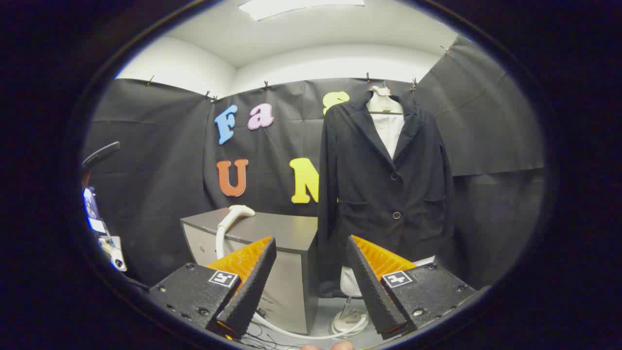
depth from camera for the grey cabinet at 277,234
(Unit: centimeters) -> approximately 46.7 cm
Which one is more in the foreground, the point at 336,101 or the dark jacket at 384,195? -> the dark jacket at 384,195
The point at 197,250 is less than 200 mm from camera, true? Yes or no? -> no
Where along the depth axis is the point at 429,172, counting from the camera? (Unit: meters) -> approximately 0.406 m
